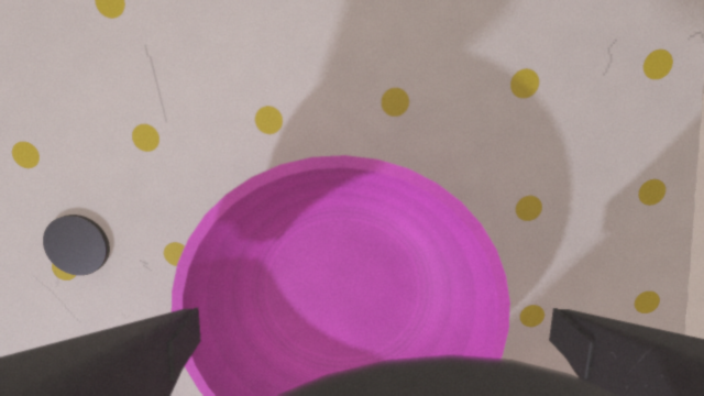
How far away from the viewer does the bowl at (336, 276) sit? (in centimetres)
11.8 cm.
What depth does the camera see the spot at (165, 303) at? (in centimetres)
12.5 cm.
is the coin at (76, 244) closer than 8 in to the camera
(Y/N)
Y.
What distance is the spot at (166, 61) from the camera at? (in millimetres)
108 mm.
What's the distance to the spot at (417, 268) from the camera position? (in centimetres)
11.7 cm.
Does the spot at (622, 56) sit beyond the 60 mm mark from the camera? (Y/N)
Y.
